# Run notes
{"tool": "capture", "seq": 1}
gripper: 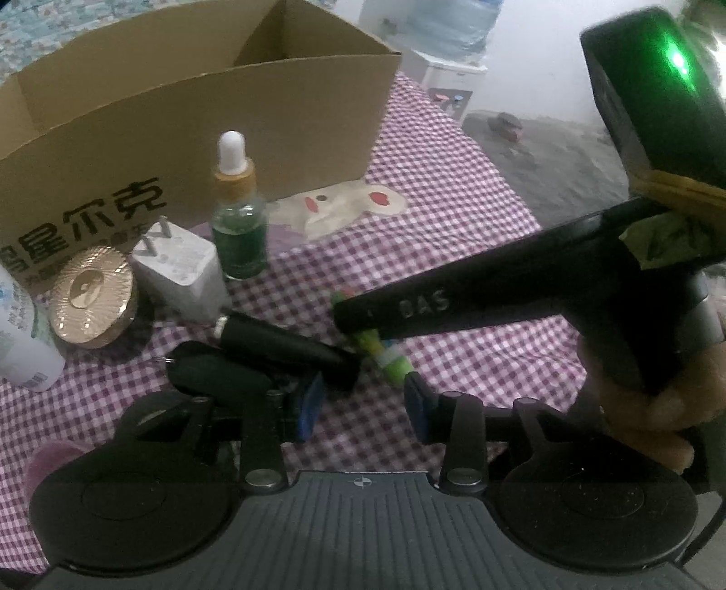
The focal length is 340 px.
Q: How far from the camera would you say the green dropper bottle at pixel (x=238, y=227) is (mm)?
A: ~157 mm.
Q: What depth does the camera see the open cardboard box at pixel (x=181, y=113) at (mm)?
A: ~133 mm.
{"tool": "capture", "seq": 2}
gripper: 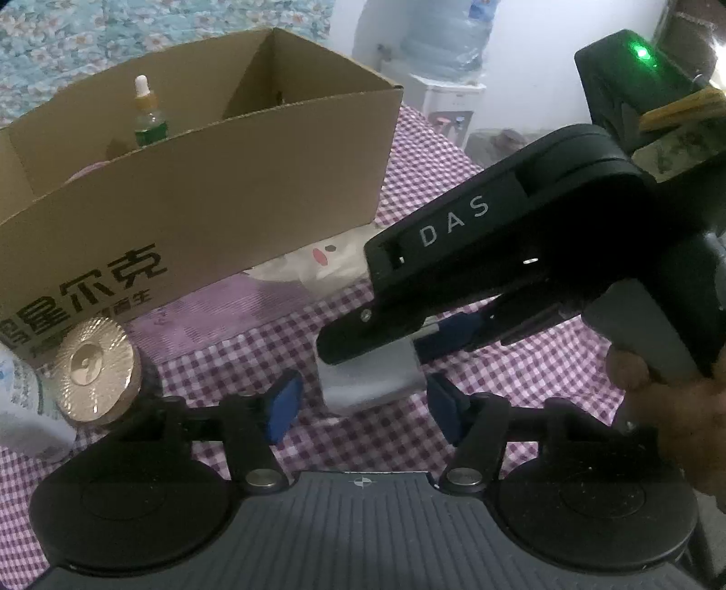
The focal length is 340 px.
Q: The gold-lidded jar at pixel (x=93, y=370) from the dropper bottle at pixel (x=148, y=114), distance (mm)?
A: ~225 mm.
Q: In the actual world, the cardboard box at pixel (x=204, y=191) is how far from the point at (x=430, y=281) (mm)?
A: ~124 mm.
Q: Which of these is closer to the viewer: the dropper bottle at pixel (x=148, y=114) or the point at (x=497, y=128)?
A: The dropper bottle at pixel (x=148, y=114).
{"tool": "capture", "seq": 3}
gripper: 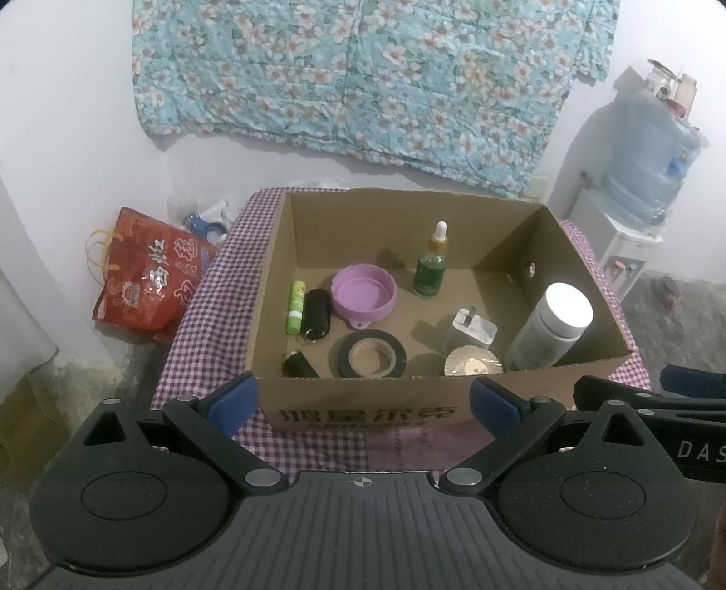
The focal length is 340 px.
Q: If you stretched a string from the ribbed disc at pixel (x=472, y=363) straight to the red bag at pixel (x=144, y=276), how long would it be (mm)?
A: ~693 mm.
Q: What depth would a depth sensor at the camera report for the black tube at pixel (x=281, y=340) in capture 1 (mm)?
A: ~167 mm.
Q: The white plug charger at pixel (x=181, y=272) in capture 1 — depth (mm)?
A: ~144 mm.
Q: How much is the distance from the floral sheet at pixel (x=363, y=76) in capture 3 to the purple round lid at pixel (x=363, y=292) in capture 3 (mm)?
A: ~673 mm.
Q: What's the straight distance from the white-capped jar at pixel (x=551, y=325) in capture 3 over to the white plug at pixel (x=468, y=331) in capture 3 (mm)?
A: ~81 mm.
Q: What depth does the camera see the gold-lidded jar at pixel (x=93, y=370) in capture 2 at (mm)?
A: ~123 mm.
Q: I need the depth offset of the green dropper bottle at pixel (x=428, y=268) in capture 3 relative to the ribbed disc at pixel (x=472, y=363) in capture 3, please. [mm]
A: ~72 mm.
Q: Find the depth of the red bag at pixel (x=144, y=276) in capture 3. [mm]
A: ~644 mm.
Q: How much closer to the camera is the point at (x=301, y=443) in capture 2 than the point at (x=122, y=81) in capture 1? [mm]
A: 62 mm.
